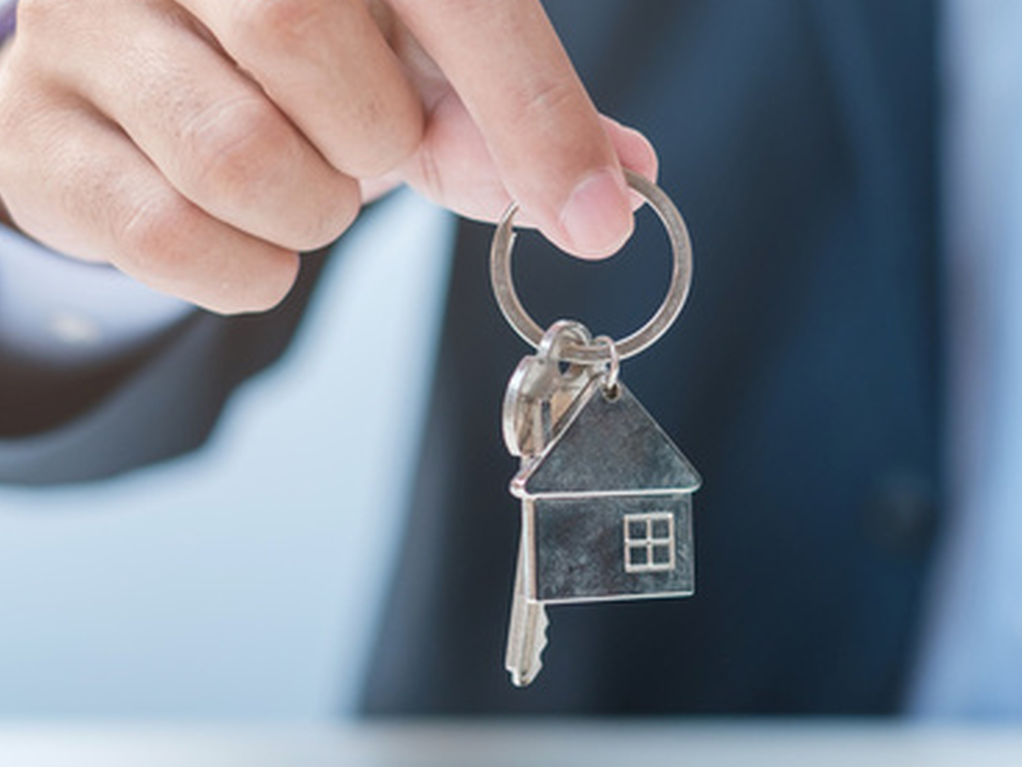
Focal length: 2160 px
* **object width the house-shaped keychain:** 0.027 meters.
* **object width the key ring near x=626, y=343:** 0.032 meters.
